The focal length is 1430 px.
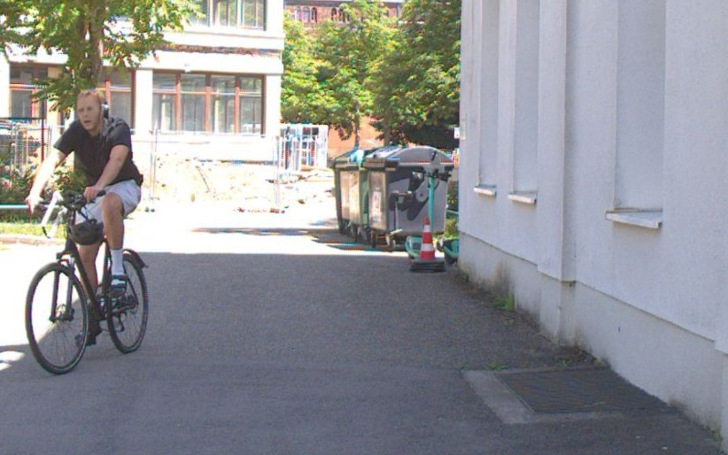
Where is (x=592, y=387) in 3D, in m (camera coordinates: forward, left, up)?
(8.91, -1.41, -0.94)

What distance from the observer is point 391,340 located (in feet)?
36.4

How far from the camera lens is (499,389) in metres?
8.99

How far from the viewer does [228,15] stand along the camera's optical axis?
209 feet

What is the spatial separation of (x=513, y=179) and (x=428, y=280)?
276 centimetres

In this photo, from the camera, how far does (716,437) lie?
7.09 meters

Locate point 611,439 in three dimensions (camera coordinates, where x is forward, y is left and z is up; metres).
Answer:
(7.41, -1.27, -1.03)

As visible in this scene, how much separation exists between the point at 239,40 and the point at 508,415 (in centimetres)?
5157

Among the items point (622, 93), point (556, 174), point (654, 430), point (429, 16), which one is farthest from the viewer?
point (429, 16)

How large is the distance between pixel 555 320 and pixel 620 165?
1967 millimetres

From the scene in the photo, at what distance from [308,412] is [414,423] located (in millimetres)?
703

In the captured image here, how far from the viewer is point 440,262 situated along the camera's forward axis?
55.6ft

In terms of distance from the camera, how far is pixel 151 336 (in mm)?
10700

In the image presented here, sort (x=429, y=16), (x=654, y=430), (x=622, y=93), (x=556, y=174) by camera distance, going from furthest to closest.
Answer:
(x=429, y=16) → (x=556, y=174) → (x=622, y=93) → (x=654, y=430)

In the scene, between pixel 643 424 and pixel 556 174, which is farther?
pixel 556 174

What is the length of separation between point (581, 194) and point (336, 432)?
12.0ft

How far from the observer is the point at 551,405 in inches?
329

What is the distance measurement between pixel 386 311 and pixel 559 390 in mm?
4300

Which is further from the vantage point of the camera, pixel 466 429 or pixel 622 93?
pixel 622 93

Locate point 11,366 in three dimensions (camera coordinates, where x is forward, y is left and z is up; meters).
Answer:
(9.75, 2.40, -0.90)

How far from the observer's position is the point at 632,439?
7286mm

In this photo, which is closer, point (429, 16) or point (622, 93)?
point (622, 93)

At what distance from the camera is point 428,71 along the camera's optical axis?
6749cm
